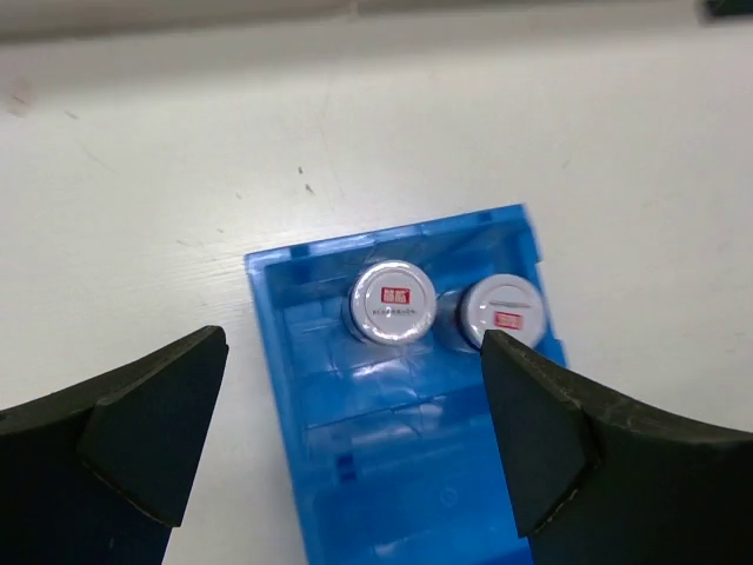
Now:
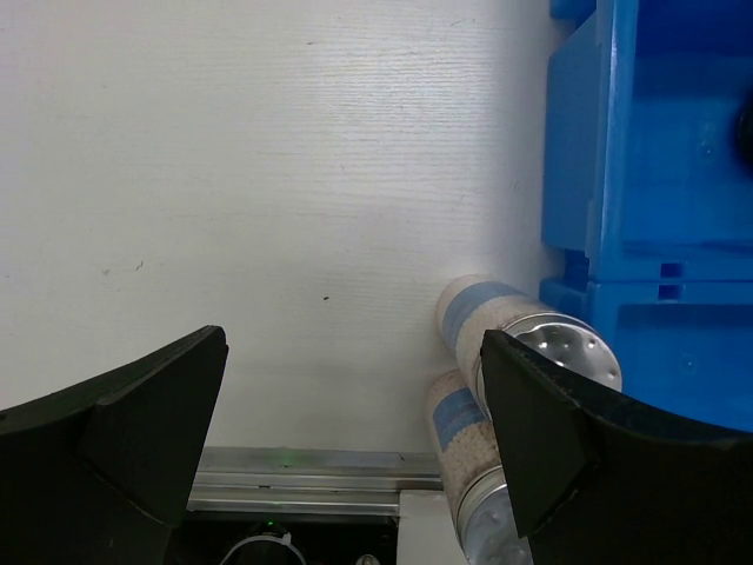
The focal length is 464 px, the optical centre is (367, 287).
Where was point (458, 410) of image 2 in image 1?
out of view
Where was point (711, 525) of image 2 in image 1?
on the gripper
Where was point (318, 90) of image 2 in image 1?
hidden
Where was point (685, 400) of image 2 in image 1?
out of view
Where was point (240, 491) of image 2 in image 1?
out of view
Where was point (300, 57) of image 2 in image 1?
hidden
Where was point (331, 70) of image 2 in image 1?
hidden
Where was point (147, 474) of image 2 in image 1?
on the gripper
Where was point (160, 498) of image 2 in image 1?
on the gripper
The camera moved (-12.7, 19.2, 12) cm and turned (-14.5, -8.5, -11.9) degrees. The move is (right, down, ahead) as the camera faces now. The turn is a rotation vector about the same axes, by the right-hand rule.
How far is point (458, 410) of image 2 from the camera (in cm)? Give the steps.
In image 1: out of view, so can't triangulate
Estimated depth: about 27.3 cm
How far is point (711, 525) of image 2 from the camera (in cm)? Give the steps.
In image 1: it moves with the camera, so can't triangulate
Estimated depth: about 5.4 cm
